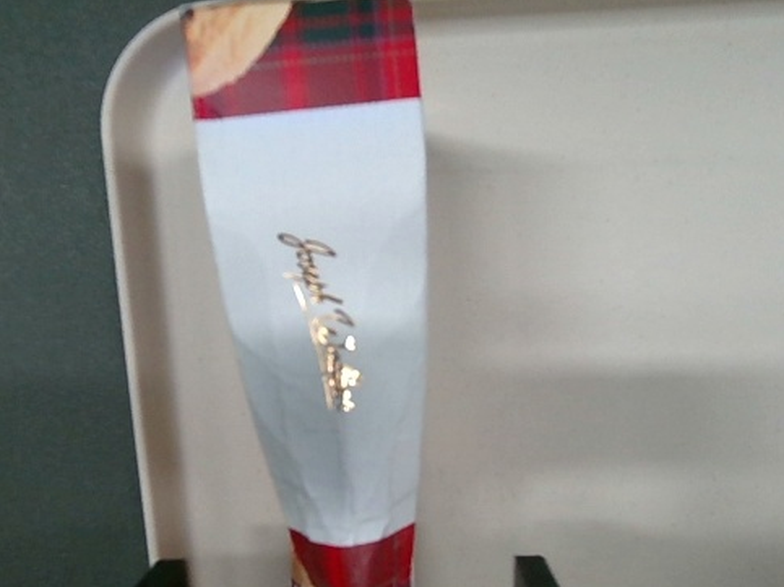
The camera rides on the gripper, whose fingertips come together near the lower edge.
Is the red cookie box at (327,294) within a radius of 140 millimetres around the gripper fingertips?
Yep
